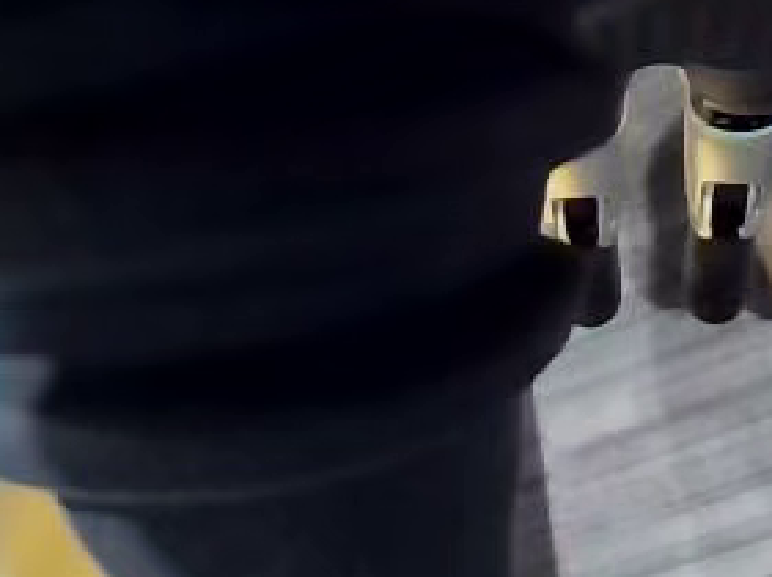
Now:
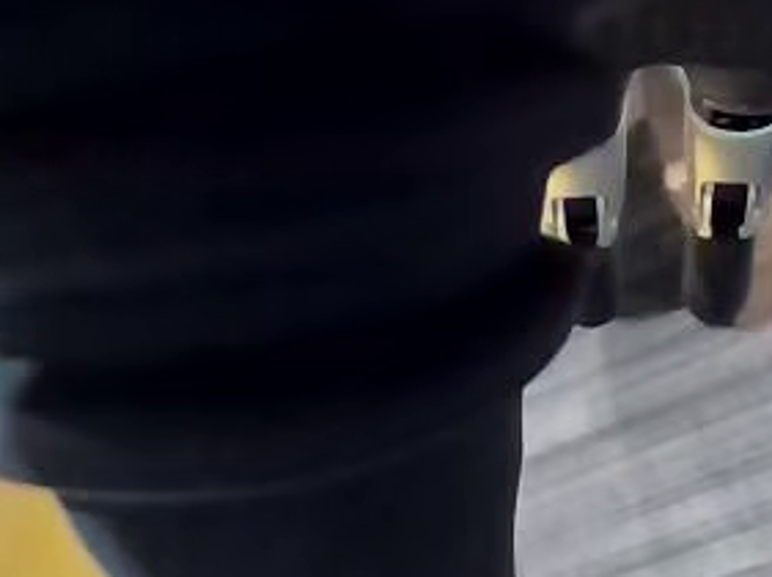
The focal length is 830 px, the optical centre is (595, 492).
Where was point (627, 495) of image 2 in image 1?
[675, 490]
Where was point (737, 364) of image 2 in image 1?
out of view
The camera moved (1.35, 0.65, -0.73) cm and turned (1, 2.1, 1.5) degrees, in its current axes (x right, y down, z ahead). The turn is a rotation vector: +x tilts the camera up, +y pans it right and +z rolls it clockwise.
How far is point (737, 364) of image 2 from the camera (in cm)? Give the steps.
Same point in image 1: out of view, so can't triangulate
Depth by eye ≈ 69.4 cm
